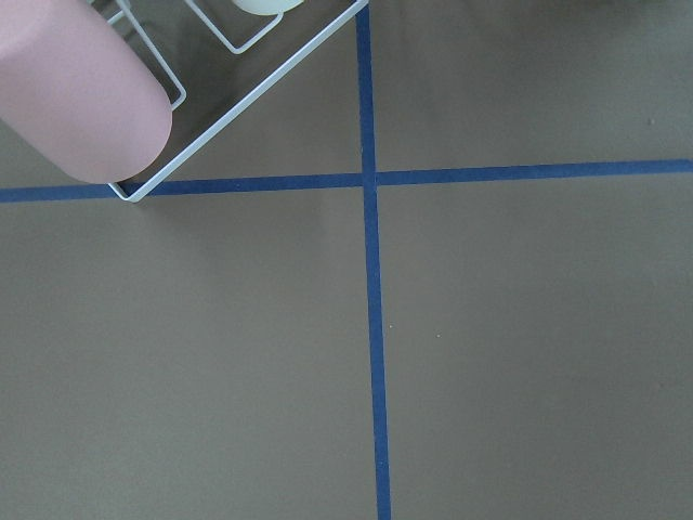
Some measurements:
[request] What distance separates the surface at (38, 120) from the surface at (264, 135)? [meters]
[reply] It's about 0.156 m.
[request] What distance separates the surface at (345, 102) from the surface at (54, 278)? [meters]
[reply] It's about 0.245 m.
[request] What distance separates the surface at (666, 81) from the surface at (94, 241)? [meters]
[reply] It's about 0.431 m.
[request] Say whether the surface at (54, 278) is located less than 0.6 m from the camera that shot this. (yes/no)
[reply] yes
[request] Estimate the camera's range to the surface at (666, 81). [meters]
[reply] Roughly 0.366 m.
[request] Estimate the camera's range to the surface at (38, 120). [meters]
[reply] That's 0.235 m.
